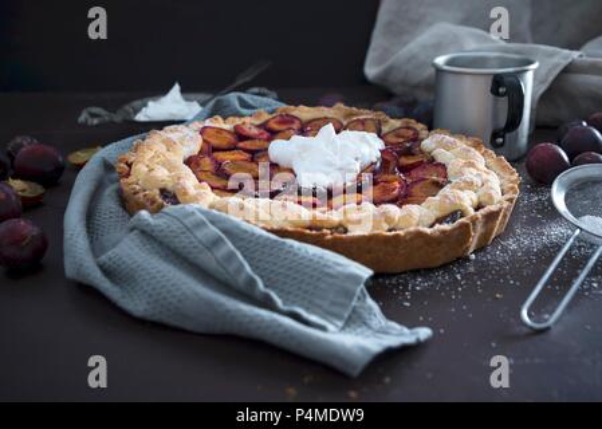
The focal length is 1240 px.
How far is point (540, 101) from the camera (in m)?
1.122
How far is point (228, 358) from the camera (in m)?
0.717
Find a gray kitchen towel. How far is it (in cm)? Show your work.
Location: (223, 271)
Endpoints: (67, 207), (421, 341)
Span in the image = √((421 − 67)² + (341 − 207)²) = 379 px
Physical span ≈ 22.8 cm
Distance from the camera = focal length × physical span ÷ span in the image = 1240 × 22.8 ÷ 379 = 74.6 cm
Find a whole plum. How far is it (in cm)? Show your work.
Location: (39, 164)
Endpoints: (15, 161), (63, 168)
Span in the image = √((63 − 15)² + (168 − 161)²) = 49 px
Physical span ≈ 3.7 cm
Distance from the camera = focal length × physical span ÷ span in the image = 1240 × 3.7 ÷ 49 = 93.6 cm
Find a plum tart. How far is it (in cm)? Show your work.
Location: (330, 181)
Endpoints: (121, 157), (511, 205)
Span in the image = √((511 − 121)² + (205 − 157)²) = 393 px
Physical span ≈ 28.0 cm
Distance from the camera = focal length × physical span ÷ span in the image = 1240 × 28.0 ÷ 393 = 88.3 cm
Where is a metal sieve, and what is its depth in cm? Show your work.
Location: (587, 225)
Endpoints: (545, 330), (593, 164)
Span in the image = √((593 − 545)² + (330 − 164)²) = 173 px
Physical span ≈ 12.2 cm
Distance from the camera = focal length × physical span ÷ span in the image = 1240 × 12.2 ÷ 173 = 87.4 cm
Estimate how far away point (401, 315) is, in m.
0.761
